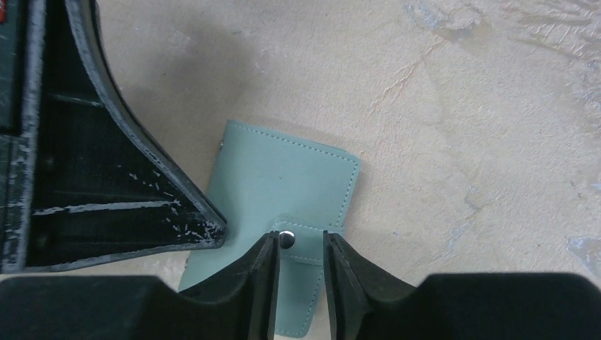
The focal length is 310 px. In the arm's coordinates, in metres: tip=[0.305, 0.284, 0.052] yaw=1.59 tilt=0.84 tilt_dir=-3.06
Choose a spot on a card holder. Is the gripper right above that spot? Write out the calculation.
Card holder: at (283, 178)
Spot straight below the gripper: (303, 244)
Offset right in the image ~ -0.010 m
Offset up in the image ~ 0.035 m
Image right, in the arm's axes = (cos(yaw), sin(yaw)) = (cos(1.59), sin(1.59)) = (-0.019, 1.000)
Image up, in the arm's axes = (-sin(yaw), cos(yaw)) = (-1.000, -0.019)
Move = offset right * image right + offset up * image up = -0.010 * (-0.019, 1.000) + 0.035 * (-1.000, -0.019) = (-0.035, -0.011) m
Goal = tip + move = (0.305, 0.284) + (-0.035, -0.011) = (0.270, 0.273) m
Length of the move = sqrt((-0.035)**2 + (-0.011)**2) = 0.037 m
Lined up (within 0.02 m)? 0.037 >= 0.02, so no
